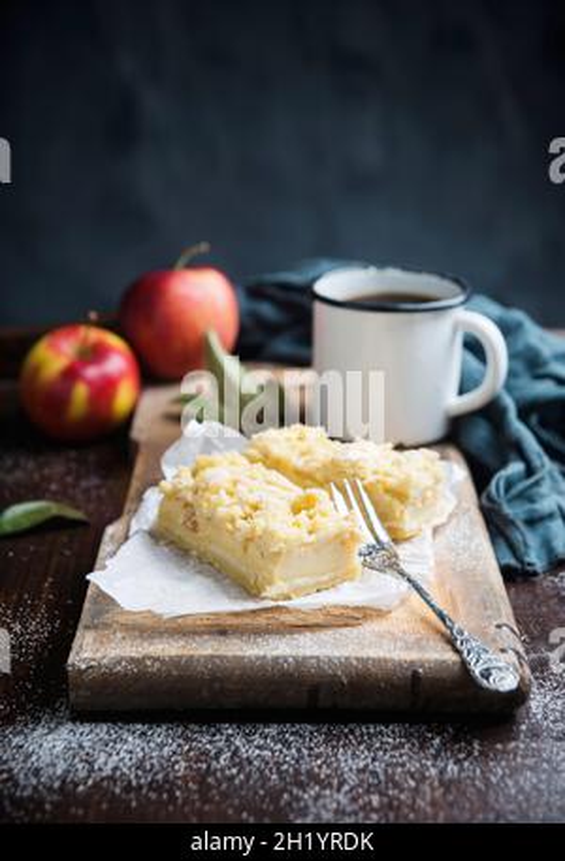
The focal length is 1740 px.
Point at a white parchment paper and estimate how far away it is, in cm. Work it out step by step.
Location: (213, 588)
Edge pixels: (123, 547), (432, 577)
Size in pixels = √((432 − 123)² + (577 − 547)²) = 310 px
Actual size ≈ 13.8 cm
Distance from the camera = focal length × actual size / size in pixels = 1740 × 13.8 / 310 = 77.5 cm
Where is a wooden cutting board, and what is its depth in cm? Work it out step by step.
Location: (294, 635)
Edge pixels: (80, 624), (520, 643)
Size in pixels = √((520 − 80)² + (643 − 624)²) = 440 px
Actual size ≈ 18.5 cm
Distance from the camera = focal length × actual size / size in pixels = 1740 × 18.5 / 440 = 73.2 cm
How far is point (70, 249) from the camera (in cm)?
131.1
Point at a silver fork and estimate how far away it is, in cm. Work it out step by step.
Location: (392, 562)
Edge pixels: (332, 485), (507, 692)
Size in pixels = √((507 − 332)² + (692 − 485)²) = 271 px
Actual size ≈ 11.5 cm
Distance from the camera = focal length × actual size / size in pixels = 1740 × 11.5 / 271 = 73.8 cm
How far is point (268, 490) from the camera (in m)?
0.795
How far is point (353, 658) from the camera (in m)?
0.727
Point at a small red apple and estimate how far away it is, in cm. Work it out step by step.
Location: (179, 315)
Edge pixels: (138, 355), (221, 274)
Size in pixels = √((221 − 138)² + (355 − 274)²) = 116 px
Actual size ≈ 7.0 cm
Distance from the camera = focal length × actual size / size in pixels = 1740 × 7.0 / 116 = 105.0 cm
